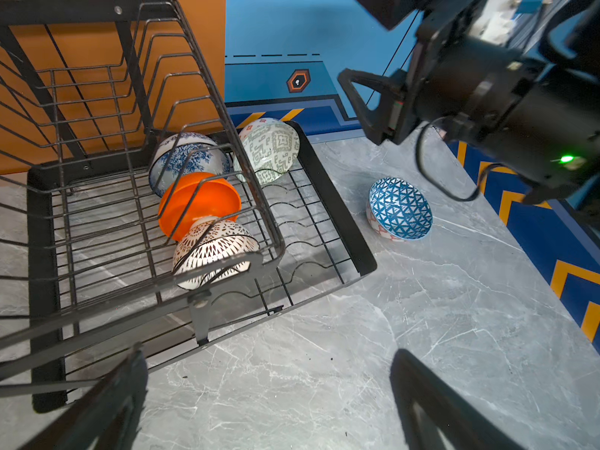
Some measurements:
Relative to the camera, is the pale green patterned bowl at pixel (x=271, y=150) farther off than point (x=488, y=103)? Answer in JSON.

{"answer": true}

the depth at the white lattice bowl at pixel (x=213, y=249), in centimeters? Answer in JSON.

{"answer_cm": 27.0}

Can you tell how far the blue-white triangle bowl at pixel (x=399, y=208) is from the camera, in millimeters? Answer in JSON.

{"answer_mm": 508}

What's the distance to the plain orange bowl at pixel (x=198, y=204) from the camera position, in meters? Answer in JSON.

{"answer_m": 0.321}

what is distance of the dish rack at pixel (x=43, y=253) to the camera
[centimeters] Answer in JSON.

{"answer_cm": 27.7}

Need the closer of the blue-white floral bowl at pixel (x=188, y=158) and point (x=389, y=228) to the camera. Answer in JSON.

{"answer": "blue-white floral bowl at pixel (x=188, y=158)"}

